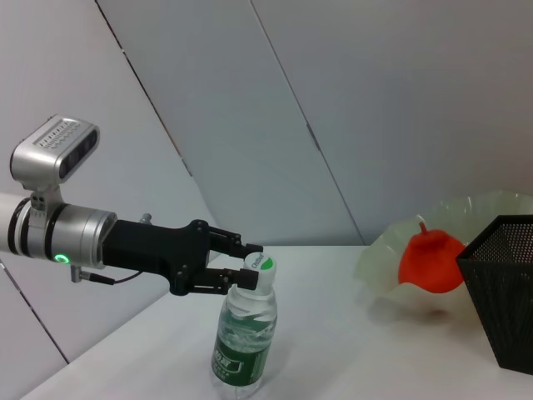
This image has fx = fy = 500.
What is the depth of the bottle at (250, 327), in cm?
49.1
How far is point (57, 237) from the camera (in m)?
0.453
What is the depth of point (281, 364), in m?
0.601
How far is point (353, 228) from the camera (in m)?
0.842
